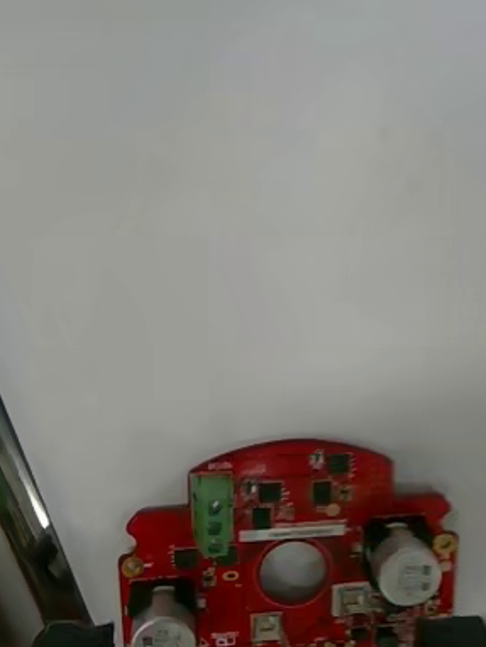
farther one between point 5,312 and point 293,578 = point 293,578
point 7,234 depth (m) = 0.149
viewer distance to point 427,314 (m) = 0.163
